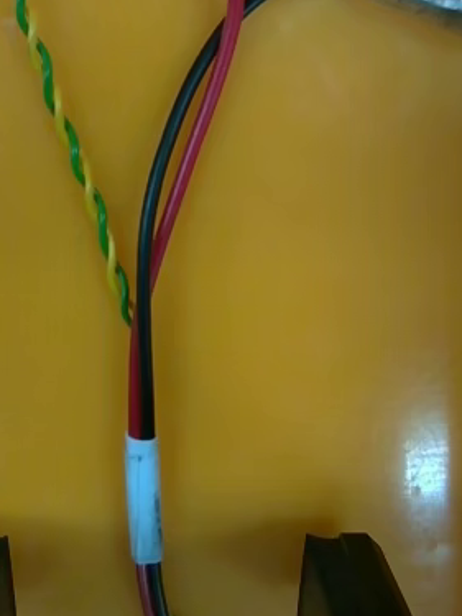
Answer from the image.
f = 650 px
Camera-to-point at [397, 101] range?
About 8.5 cm
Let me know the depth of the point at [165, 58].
About 7.9 cm
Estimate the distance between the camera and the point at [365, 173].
About 8.8 cm
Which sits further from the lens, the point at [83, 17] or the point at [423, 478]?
The point at [423, 478]
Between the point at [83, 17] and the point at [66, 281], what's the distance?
About 3.5 cm
